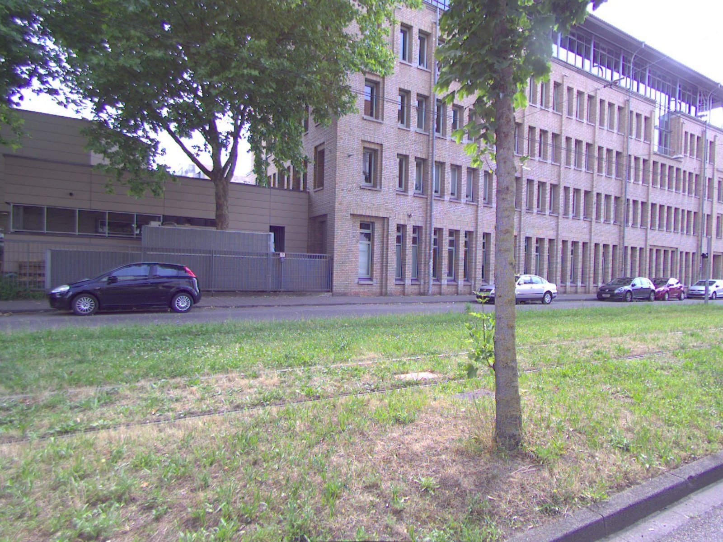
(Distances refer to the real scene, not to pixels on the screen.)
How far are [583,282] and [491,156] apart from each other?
106ft

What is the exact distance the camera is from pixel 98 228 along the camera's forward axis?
2335cm

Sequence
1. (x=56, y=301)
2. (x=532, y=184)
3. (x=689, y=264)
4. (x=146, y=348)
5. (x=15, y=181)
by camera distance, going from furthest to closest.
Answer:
(x=689, y=264), (x=532, y=184), (x=15, y=181), (x=56, y=301), (x=146, y=348)

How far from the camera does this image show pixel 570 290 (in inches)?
1193

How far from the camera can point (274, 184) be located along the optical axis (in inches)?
1111

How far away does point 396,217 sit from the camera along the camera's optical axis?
23190 millimetres

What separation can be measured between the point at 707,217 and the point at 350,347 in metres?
47.4

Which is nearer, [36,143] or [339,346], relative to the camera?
[339,346]

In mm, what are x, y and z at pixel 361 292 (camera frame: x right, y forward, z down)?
(8, 21988, 1046)

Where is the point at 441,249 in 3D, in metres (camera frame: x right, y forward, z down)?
(4.49, 24.89, -1.15)

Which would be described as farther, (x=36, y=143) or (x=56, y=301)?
(x=36, y=143)

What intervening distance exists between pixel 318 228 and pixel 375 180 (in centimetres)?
381

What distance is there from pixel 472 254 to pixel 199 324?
19281 millimetres

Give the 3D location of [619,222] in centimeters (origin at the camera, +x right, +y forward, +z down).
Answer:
(1968, 3368, -357)

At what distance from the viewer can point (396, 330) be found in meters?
9.74

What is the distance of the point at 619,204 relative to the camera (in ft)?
110

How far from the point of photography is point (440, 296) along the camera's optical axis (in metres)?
21.9

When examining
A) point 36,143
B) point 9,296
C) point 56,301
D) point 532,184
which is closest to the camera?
point 56,301

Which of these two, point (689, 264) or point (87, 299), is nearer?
point (87, 299)

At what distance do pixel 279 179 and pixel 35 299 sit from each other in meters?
16.0

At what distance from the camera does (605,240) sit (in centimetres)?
3312

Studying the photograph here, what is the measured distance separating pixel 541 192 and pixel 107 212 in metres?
25.9

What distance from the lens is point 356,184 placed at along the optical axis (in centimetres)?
2181
